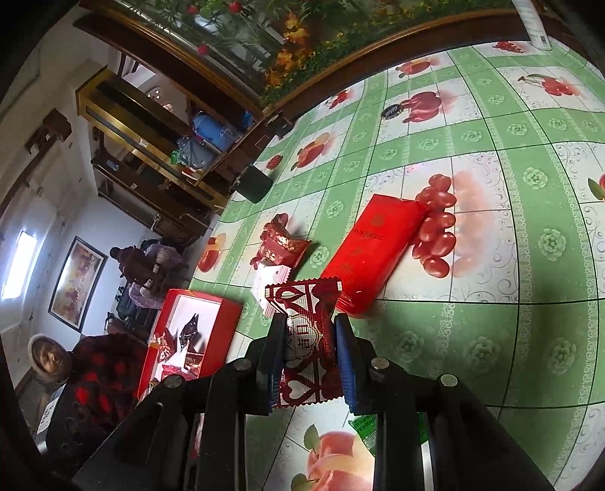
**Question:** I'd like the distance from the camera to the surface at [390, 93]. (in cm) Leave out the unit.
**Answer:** 30.1

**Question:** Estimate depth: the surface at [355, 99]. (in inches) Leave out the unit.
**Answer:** 14.9

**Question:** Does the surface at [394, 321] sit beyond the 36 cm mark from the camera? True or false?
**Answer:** false

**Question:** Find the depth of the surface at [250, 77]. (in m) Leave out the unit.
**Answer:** 1.076

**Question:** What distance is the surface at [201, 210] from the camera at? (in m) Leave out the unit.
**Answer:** 3.486

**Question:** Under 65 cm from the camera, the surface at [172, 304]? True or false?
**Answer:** true

